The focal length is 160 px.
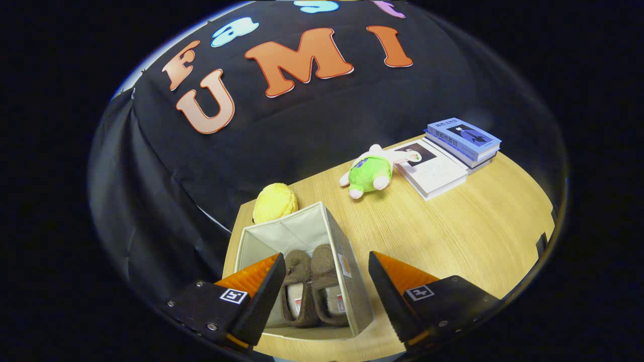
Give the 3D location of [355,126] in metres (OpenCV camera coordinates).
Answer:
(0.128, -0.305, 0.671)

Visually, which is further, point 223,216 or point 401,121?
point 223,216

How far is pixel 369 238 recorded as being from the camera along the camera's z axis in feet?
1.272

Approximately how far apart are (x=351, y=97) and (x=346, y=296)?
71.7 centimetres

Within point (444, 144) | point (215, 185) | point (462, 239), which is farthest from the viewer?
point (215, 185)

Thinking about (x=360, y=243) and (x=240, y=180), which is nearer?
(x=360, y=243)

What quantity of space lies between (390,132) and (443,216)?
0.529m

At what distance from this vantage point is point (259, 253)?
0.320m

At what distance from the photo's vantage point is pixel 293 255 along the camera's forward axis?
0.360 meters

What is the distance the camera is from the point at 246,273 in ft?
0.325

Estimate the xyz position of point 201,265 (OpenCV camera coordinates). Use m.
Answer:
(-0.708, 0.509, 0.625)

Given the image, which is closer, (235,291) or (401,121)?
(235,291)

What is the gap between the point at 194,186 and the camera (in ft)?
2.499

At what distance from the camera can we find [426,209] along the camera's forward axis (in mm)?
378

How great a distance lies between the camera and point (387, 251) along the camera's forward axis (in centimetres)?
33.9

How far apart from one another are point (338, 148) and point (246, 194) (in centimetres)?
58.2

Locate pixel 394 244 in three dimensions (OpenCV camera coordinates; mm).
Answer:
(160, 154, 345)

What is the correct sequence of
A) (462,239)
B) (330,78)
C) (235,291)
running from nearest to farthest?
(235,291) < (462,239) < (330,78)

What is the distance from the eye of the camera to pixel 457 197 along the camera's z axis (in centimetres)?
35.6

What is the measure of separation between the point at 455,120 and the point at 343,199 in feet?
1.944

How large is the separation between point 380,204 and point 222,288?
45.0 centimetres

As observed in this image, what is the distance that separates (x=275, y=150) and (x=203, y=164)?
426 mm

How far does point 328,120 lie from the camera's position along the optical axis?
25.20 inches
